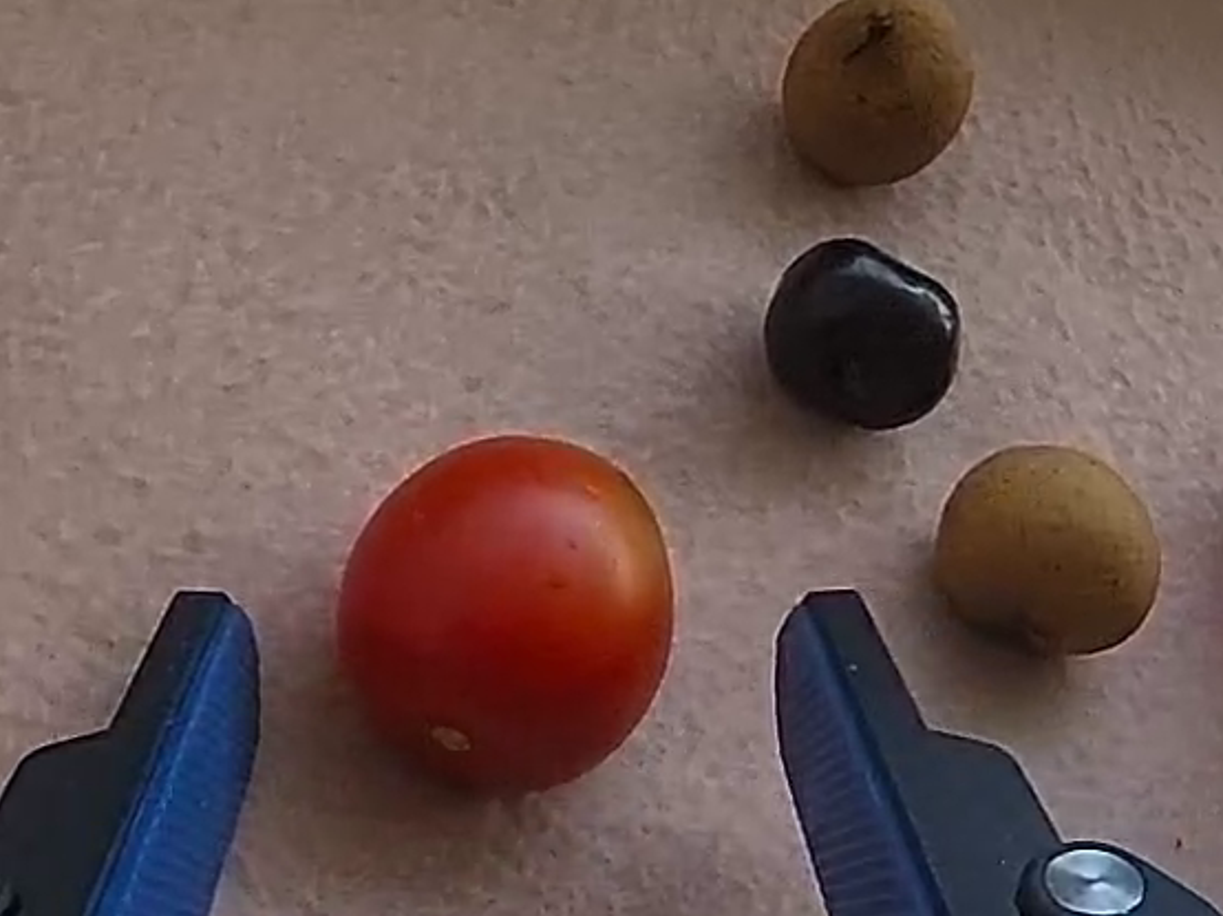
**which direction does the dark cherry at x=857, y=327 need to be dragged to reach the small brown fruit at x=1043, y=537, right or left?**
right

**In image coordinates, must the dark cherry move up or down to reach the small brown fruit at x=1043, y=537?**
down

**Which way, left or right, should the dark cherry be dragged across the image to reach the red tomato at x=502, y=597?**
left

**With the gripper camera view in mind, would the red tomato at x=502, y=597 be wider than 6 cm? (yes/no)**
no

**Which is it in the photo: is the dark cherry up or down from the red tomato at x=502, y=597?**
up

